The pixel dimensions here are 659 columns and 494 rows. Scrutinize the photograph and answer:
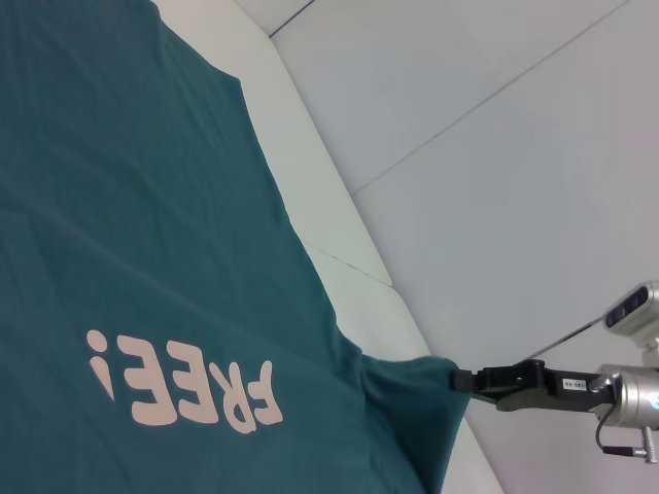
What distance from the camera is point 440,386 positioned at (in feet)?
1.947

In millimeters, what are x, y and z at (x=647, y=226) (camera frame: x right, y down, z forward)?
(409, -31, 798)

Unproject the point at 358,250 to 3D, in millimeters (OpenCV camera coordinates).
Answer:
(52, -1, 889)

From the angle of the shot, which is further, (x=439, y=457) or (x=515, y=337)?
(x=515, y=337)

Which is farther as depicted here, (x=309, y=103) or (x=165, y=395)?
(x=309, y=103)

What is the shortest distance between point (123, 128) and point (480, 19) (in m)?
0.650

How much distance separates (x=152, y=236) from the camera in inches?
17.30

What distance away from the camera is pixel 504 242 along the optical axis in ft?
2.907

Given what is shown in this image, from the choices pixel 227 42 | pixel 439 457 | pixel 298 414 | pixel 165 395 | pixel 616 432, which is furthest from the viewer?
pixel 227 42

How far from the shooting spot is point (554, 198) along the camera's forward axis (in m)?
0.858

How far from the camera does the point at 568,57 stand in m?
0.871

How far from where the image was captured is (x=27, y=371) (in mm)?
283

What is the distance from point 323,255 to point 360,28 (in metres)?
0.502

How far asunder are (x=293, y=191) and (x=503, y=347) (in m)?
0.358

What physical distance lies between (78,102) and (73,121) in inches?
1.08

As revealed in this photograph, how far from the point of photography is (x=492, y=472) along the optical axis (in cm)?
83.8

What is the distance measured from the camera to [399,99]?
39.67 inches

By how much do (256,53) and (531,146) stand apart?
0.451 metres

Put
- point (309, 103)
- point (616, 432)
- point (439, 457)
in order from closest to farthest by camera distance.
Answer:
point (439, 457) < point (616, 432) < point (309, 103)

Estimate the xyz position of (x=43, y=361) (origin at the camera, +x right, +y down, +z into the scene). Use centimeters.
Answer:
(-12.9, 5.1, 29.4)

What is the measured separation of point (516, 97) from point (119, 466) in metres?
0.782

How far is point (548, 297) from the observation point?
84.2cm
